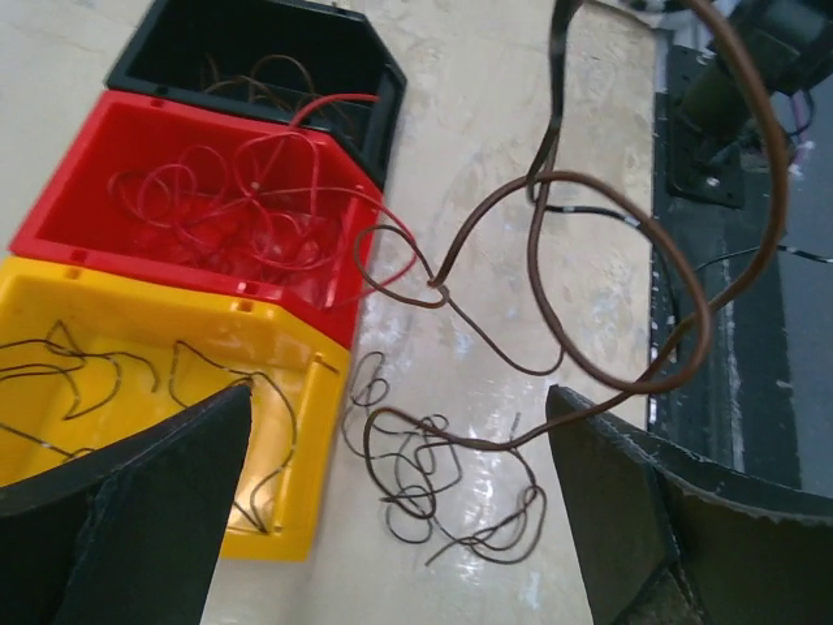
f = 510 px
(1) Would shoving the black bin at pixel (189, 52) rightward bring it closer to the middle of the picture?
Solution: yes
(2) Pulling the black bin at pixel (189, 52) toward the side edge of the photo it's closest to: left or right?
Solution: left
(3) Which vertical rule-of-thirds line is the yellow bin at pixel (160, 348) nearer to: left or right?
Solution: left
